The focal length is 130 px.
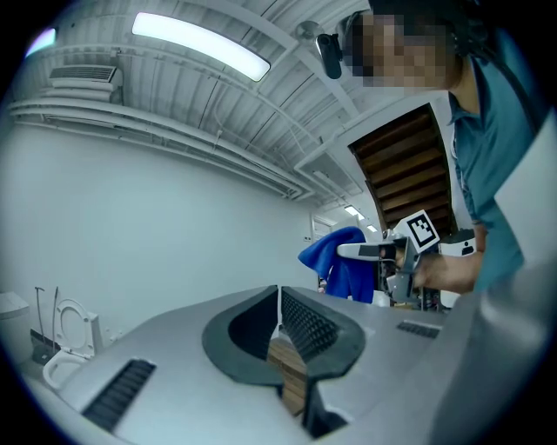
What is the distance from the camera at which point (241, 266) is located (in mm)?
1585

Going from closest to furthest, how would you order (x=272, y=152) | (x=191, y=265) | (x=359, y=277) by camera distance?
1. (x=359, y=277)
2. (x=191, y=265)
3. (x=272, y=152)

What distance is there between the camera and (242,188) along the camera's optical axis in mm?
1953

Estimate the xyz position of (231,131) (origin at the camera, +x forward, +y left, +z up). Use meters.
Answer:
(1.545, 0.635, 1.242)

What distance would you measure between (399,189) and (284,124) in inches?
83.65

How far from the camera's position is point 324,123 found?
148.4 cm

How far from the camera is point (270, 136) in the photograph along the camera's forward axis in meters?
1.675

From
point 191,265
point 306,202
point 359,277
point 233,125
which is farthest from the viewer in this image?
point 306,202

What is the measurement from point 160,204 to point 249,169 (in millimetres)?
1320

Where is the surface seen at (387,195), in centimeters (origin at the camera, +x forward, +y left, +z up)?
(192.8, -196.3, 46.6)

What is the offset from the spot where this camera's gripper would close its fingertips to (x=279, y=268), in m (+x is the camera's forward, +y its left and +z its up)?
(1.839, -0.027, -0.666)

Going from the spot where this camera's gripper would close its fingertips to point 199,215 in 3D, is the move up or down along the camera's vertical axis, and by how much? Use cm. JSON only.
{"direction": "up", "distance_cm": 13.6}

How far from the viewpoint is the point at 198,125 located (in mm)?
1395

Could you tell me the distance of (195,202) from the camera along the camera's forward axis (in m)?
1.442

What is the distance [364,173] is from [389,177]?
0.483 meters

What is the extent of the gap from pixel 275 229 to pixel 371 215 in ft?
10.591

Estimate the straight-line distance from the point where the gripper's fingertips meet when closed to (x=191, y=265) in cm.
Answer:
150.3

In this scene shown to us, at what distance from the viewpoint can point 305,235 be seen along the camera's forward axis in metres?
2.559

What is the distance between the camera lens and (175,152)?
1.302 meters

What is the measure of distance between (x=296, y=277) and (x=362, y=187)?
221.6 centimetres

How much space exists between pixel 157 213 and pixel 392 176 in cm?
326.0

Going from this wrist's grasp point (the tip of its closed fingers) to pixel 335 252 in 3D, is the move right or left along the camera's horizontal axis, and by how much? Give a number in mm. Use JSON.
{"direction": "right", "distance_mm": 95}

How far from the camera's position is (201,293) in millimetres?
1194

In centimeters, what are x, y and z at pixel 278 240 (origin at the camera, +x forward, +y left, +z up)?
(210.5, -2.3, -29.5)

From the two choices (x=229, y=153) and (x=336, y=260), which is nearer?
(x=336, y=260)

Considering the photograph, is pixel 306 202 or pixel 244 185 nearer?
pixel 244 185
